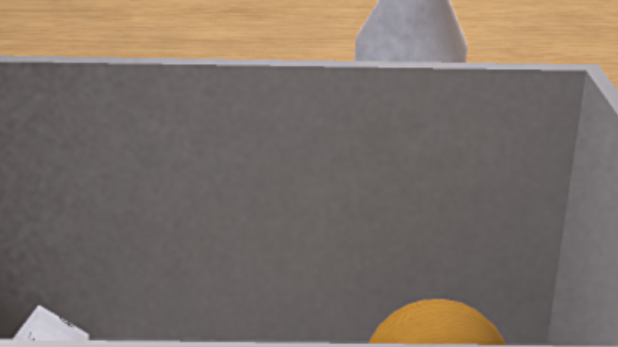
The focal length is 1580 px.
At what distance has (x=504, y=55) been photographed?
1.364 m

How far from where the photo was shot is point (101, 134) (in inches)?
33.12

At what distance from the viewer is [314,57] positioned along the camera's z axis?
4.381ft

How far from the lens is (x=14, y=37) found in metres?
1.340

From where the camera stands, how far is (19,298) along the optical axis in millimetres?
878

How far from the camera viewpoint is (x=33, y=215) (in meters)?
0.857

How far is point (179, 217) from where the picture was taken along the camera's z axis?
0.867m

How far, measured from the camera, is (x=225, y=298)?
891mm

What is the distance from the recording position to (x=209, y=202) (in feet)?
2.836
